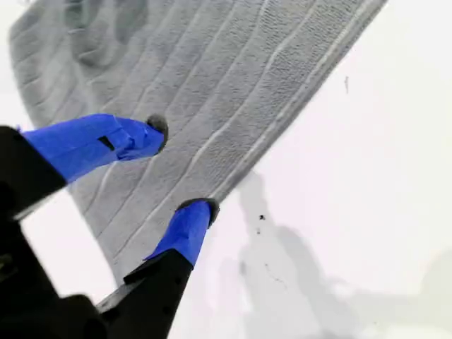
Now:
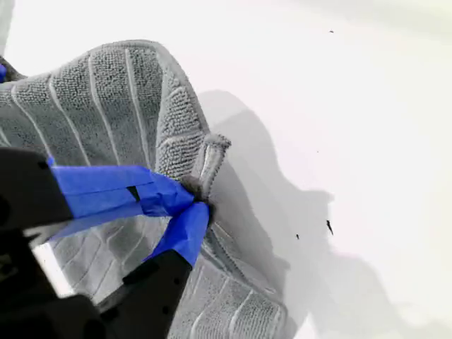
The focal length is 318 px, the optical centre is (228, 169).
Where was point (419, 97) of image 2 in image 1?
out of view
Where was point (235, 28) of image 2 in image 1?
out of view
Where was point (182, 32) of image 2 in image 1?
out of view
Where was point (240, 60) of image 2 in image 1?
out of view
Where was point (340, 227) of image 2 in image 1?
[363, 84]
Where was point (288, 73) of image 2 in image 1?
out of view
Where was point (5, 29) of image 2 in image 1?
out of view
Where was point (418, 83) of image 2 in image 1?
out of view
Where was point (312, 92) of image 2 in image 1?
out of view
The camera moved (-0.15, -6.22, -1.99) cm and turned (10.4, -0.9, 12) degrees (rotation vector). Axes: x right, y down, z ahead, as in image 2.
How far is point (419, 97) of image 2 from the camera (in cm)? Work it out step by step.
Match in image 1: out of view, so can't triangulate
Depth ≈ 17.3 cm
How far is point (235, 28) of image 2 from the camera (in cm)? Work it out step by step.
Match in image 1: out of view, so can't triangulate
Depth ≈ 23.5 cm
